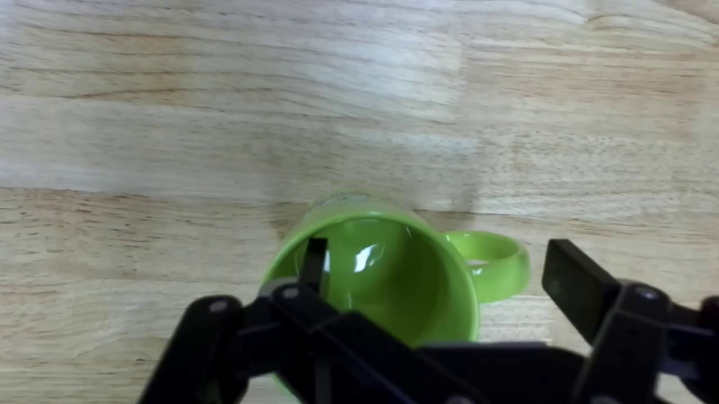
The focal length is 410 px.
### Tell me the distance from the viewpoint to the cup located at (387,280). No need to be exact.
around 24 centimeters

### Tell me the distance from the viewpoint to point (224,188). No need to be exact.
around 24 centimeters

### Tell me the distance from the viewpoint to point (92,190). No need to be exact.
around 23 centimeters

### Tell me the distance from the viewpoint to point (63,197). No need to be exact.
around 23 centimeters

